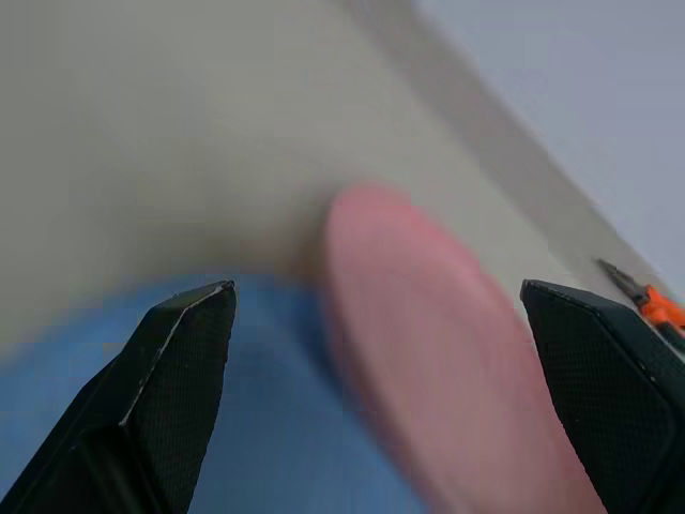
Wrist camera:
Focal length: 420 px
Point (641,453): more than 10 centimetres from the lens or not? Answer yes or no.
No.

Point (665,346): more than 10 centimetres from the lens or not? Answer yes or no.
No.

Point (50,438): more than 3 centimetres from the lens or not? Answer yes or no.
Yes.

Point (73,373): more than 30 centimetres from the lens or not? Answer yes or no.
No.

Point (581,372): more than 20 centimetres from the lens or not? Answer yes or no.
No.

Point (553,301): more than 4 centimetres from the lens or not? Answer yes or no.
Yes.

